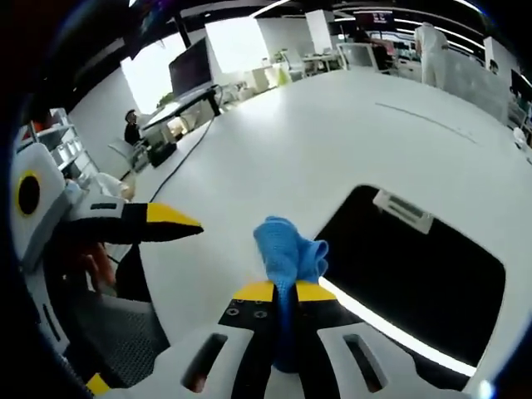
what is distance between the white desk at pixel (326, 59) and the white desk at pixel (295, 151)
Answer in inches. 156.9
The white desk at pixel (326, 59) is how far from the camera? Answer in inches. 106.2
